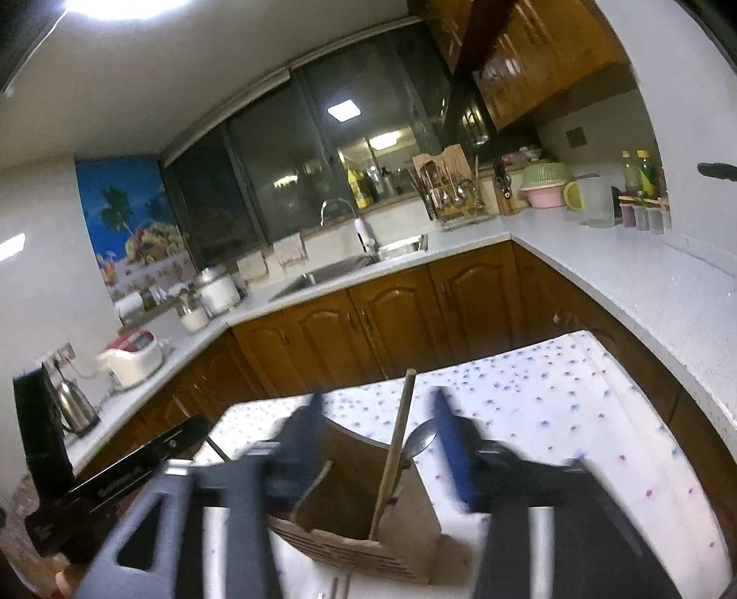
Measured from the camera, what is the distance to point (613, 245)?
543 mm

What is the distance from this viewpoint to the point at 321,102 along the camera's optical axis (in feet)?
5.192

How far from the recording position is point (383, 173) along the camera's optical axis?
1578 millimetres

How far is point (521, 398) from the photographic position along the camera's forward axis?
0.345 metres

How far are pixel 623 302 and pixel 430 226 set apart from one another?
49.96 inches

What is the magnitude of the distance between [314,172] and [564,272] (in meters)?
1.616

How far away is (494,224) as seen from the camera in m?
1.246

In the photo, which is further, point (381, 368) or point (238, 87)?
point (238, 87)

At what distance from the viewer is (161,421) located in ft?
2.850

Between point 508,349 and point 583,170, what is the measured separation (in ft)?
3.125

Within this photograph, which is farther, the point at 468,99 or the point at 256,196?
the point at 256,196

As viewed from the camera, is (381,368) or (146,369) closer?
(146,369)

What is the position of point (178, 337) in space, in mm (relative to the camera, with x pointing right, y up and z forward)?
(-1154, -216, 1510)

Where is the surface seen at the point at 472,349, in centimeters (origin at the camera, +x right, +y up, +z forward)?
(45.4, -21.4, 121.5)

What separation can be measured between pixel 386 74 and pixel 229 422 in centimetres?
195.2

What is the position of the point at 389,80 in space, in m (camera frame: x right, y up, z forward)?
(0.123, 1.377, 1.460)

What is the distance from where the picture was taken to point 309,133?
166.8cm

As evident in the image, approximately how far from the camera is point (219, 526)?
269 millimetres

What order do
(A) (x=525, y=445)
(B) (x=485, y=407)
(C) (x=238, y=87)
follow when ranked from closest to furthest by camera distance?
(A) (x=525, y=445) → (B) (x=485, y=407) → (C) (x=238, y=87)

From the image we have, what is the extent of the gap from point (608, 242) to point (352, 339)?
106.9 cm

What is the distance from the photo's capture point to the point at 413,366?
1301mm

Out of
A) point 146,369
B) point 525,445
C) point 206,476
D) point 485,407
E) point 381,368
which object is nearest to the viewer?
point 206,476

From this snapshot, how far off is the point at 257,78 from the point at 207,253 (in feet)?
4.563
